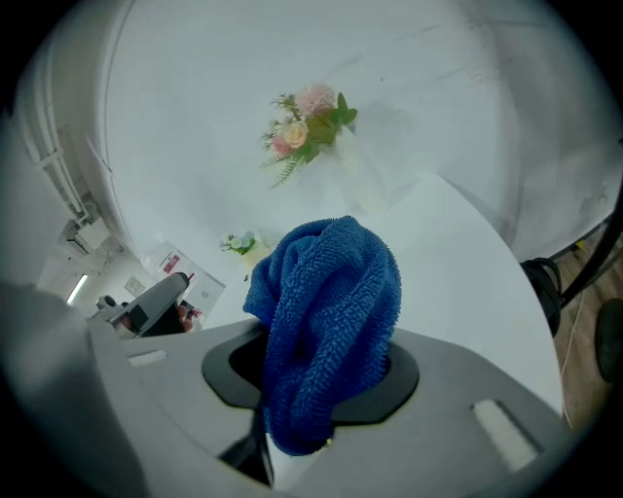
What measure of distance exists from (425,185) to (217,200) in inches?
27.10

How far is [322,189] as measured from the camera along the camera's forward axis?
39.2cm

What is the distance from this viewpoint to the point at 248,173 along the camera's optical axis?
16.08 inches

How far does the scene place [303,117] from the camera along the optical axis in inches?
8.27

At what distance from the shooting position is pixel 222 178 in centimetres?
43.9

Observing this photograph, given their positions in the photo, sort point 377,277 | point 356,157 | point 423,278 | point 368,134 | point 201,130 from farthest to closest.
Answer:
point 201,130 → point 368,134 → point 356,157 → point 423,278 → point 377,277

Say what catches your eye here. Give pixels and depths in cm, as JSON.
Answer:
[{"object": "cloth", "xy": [331, 302], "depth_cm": 6.1}]

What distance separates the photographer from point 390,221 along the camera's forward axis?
0.931 ft

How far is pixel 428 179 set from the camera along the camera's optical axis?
0.282m

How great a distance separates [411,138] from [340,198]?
0.764 feet

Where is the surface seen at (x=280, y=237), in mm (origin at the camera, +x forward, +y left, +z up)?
(572, 122, 25)

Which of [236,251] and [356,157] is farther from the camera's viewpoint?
[236,251]

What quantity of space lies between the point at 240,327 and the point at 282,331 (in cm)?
3.0

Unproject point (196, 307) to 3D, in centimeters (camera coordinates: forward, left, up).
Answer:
(102.3, 100.3, -55.4)

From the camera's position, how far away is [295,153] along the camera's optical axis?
0.726ft

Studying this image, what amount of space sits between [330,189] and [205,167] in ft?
1.459

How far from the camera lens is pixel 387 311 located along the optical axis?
0.063m

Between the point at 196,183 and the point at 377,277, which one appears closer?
the point at 377,277
